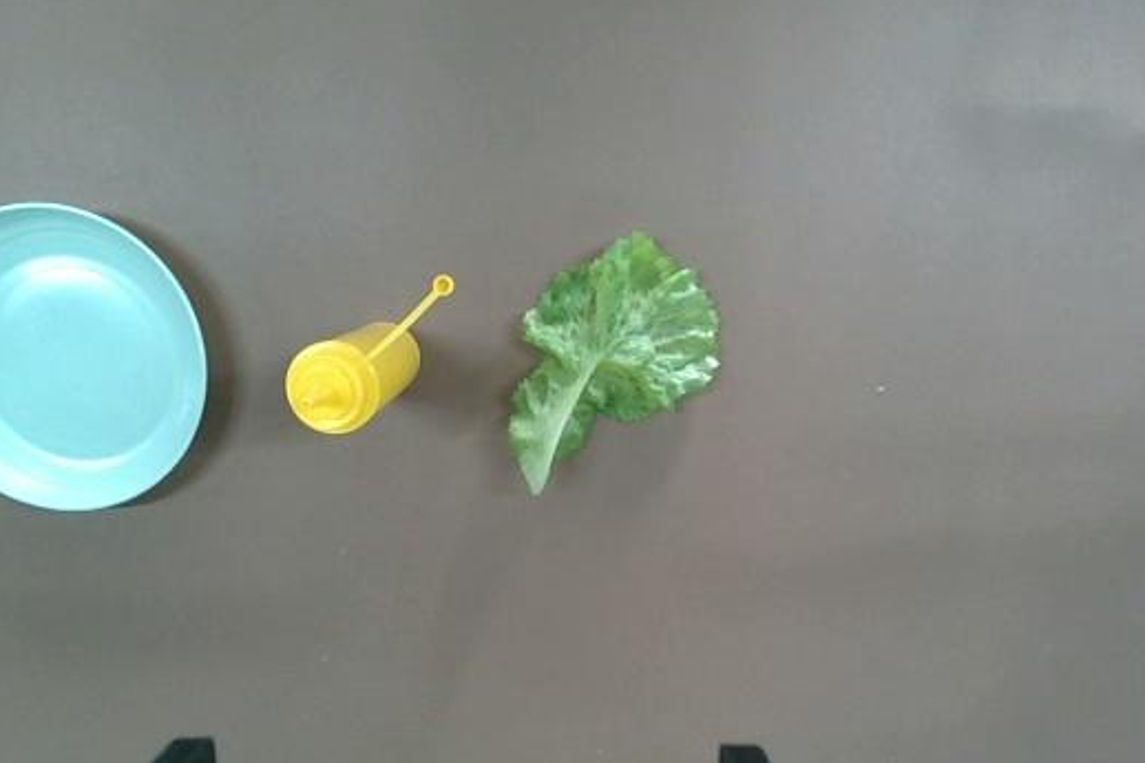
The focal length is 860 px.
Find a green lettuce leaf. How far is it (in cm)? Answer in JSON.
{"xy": [611, 346], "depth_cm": 54.5}
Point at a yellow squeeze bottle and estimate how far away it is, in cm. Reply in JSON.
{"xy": [352, 379], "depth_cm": 42.0}
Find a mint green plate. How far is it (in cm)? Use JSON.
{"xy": [49, 354], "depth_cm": 56.7}
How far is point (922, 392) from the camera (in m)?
0.565
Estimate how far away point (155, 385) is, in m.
0.567
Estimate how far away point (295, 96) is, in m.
0.533
